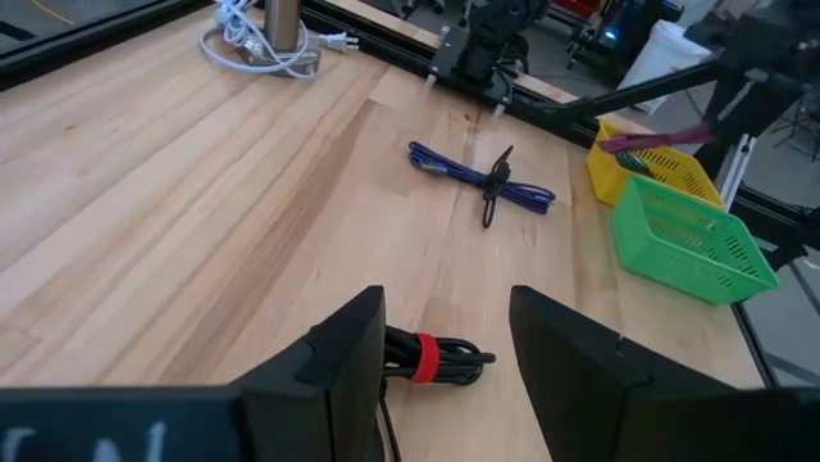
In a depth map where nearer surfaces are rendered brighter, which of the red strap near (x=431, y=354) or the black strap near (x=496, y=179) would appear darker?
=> The black strap.
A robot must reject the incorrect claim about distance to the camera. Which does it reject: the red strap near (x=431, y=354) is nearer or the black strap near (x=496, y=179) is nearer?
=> The black strap is nearer.
